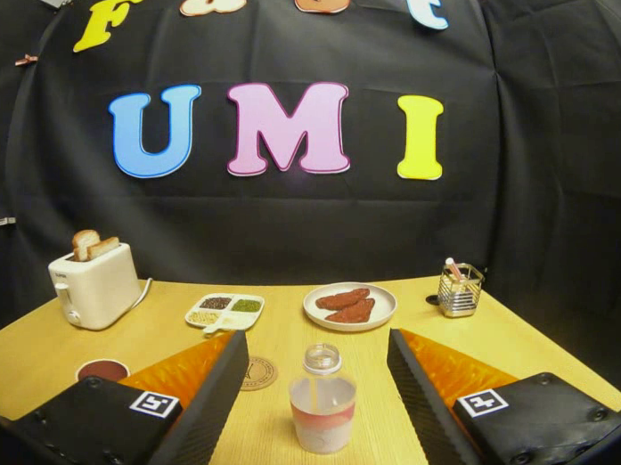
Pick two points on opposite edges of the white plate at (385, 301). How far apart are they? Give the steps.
Physical size ~ 19.6 cm
Edges: (304, 306), (396, 306)
Size in the image = 396 - 304 = 92 px
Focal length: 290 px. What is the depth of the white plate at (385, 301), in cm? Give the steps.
Distance from the camera = focal length * physical size / size in the image = 290 * 19.6 / 92 = 61.8 cm
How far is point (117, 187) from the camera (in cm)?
72.6
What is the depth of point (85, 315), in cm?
40.2
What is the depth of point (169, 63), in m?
0.688
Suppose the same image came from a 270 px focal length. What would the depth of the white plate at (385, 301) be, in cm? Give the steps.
Distance from the camera = focal length * physical size / size in the image = 270 * 19.6 / 92 = 57.5 cm
